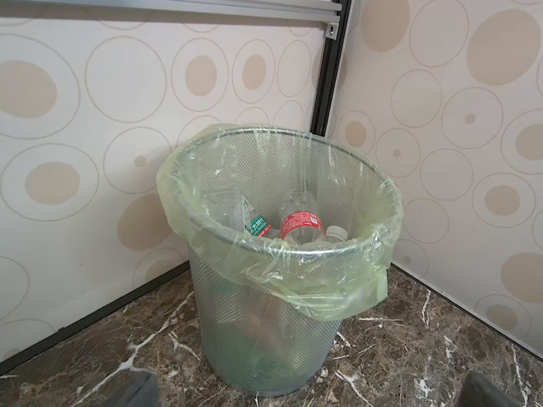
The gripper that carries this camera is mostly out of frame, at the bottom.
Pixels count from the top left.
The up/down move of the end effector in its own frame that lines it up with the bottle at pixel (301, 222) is 10.0 cm down.
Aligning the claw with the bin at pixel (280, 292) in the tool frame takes 2.3 cm left and 10.0 cm down.
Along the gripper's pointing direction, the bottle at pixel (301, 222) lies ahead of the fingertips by 29.6 cm.
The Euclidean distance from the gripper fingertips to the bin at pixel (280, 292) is 19.3 cm.
